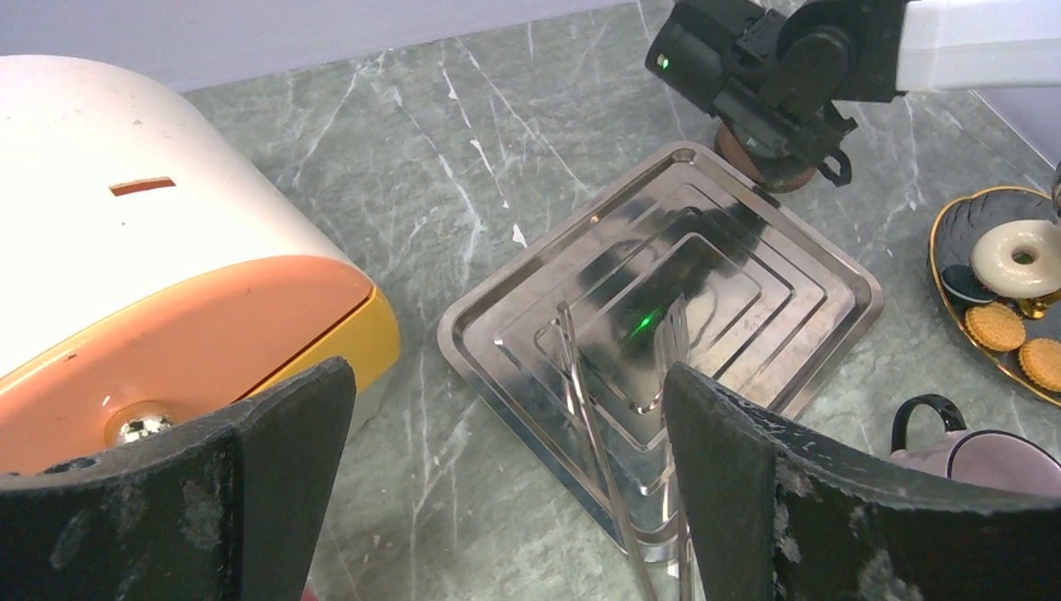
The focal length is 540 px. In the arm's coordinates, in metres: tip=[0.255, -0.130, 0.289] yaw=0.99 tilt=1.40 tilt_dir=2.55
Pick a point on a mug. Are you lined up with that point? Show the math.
Mug: pixel (989, 457)
Spot straight below the gripper: (490, 514)
Gap right in the picture: about 0.338 m
Gap up in the picture: about 0.033 m
Picture right, in the arm's axes = (cos(yaw), sin(yaw)) = (cos(0.99), sin(0.99)) = (0.549, 0.836)
Picture up, in the arm's axes = (-sin(yaw), cos(yaw)) = (-0.836, 0.549)
Move = gap right * picture right + gap up * picture up = 0.338 * (0.549, 0.836) + 0.033 * (-0.836, 0.549) = (0.158, 0.301) m
Goal = tip + move = (0.255, -0.130) + (0.158, 0.301) = (0.413, 0.171) m
Length of the move = sqrt(0.158^2 + 0.301^2) = 0.340 m
Lined up (within 0.02 m)? 0.340 >= 0.02, so no
